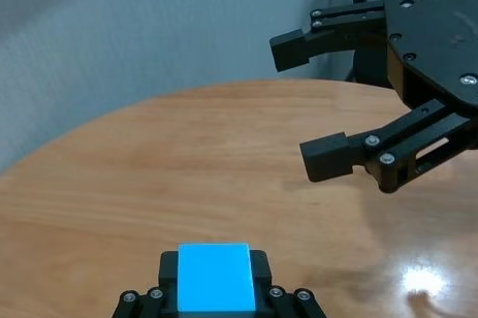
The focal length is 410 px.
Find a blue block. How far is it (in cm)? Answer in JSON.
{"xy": [215, 274], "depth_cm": 15.1}
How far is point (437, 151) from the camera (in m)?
0.154
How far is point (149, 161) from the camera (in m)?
0.396
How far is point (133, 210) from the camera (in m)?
0.353
